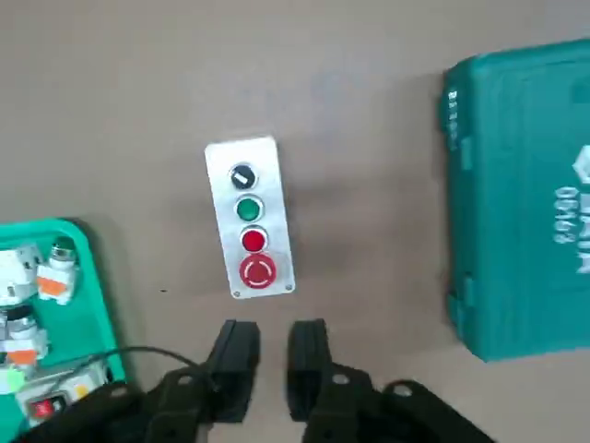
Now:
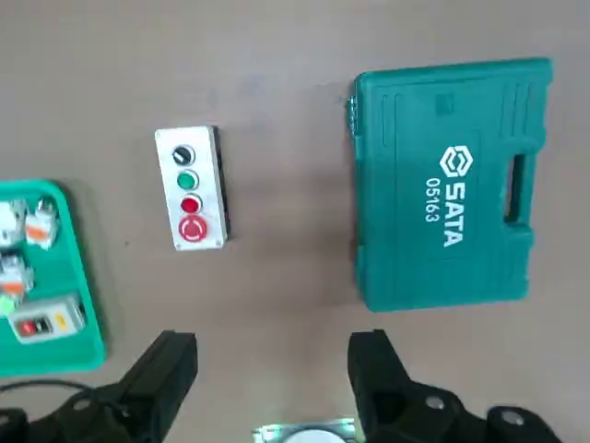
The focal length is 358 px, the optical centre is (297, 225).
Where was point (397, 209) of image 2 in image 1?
[520, 230]
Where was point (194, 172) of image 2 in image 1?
[258, 197]
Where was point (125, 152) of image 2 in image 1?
[161, 177]
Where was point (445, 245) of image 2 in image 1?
[579, 271]
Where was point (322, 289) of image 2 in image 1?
[407, 332]
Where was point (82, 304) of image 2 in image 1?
[109, 369]
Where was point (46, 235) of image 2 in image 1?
[64, 288]
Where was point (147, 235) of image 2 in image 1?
[190, 280]
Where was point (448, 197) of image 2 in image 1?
[583, 209]
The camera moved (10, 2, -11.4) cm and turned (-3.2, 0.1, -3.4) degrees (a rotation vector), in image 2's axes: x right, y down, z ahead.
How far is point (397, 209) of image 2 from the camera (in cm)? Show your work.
In image 1: (520, 230)
Lens distortion: small
Corrected for the turn = (520, 230) rotated by (3.2, -0.1, 3.4) degrees = (519, 223)
Disparity in x = 519 - 397 = 122 px
Pixels from centre = 519 - 297 = 222 px
Depth = (focal length × move right - pixels from centre × move ahead) / disparity = (358 × 10 - 222 × (-11.4)) / 122 = (3580 - (-2530.8)) / 122 = 6110.8 / 122 = 50.1 cm
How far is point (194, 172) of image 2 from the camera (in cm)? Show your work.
In image 1: (258, 197)
Lens distortion: small
Corrected for the turn = (258, 197) rotated by (3.2, -0.1, 3.4) degrees = (259, 174)
Disparity in x = 259 - 194 = 65 px
Pixels from centre = 259 - 297 = -38 px
Depth = (focal length × move right - pixels from centre × move ahead) / disparity = (358 × 10 - (-38) × (-11.4)) / 65 = (3580 - 433.2) / 65 = 3146.8 / 65 = 48.4 cm
